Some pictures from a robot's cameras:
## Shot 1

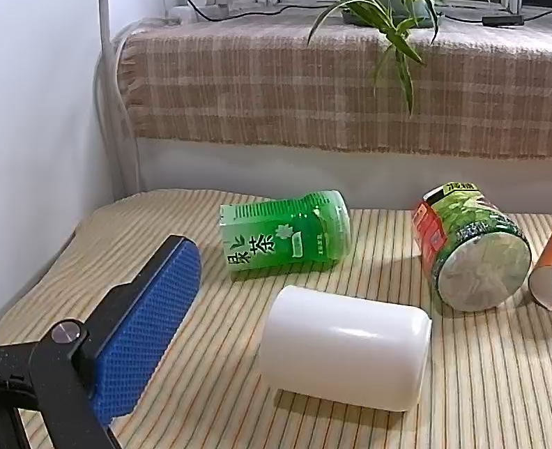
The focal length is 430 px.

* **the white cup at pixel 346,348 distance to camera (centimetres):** 24.1
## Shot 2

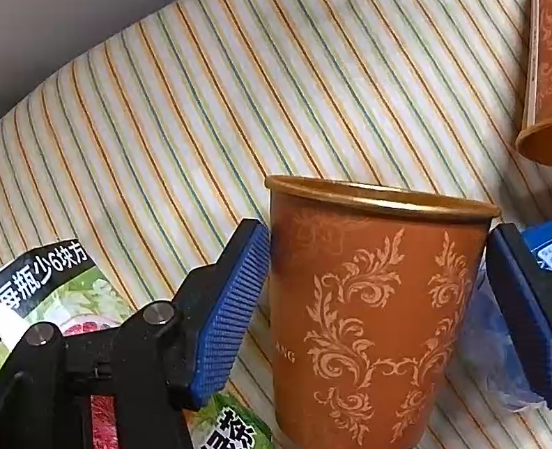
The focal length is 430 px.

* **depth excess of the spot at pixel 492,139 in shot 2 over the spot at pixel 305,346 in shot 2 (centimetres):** 4.6
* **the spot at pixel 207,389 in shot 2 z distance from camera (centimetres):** 8.2
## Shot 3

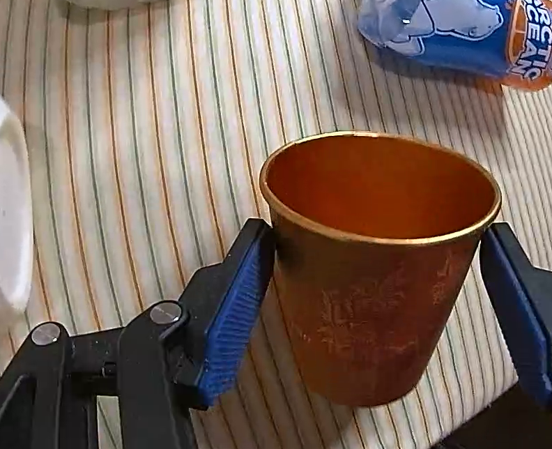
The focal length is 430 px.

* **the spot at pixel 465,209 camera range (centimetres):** 12.6
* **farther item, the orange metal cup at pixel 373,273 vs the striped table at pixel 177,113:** striped table
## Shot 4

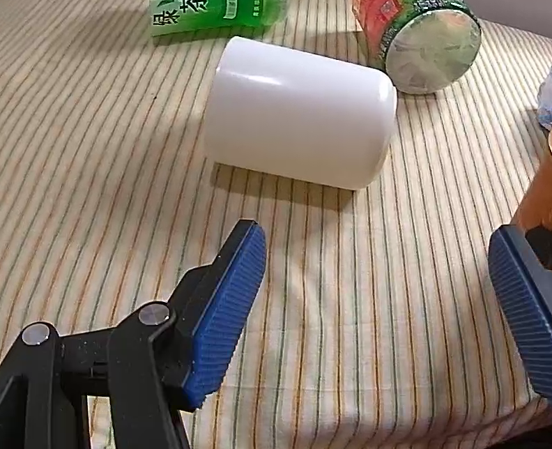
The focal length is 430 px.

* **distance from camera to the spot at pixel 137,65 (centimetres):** 30.0
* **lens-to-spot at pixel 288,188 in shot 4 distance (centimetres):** 25.7
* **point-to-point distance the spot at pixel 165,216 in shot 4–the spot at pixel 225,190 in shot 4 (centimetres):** 3.9
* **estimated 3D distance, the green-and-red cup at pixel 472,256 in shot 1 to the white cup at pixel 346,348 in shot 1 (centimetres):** 12.8
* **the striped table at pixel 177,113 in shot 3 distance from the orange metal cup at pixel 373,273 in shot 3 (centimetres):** 11.1
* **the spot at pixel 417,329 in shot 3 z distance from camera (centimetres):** 11.1
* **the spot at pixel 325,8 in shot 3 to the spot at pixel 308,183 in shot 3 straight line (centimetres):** 11.4
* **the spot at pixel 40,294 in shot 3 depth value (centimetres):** 14.4
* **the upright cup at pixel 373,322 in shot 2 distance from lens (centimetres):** 10.5
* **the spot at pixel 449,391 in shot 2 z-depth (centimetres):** 16.9
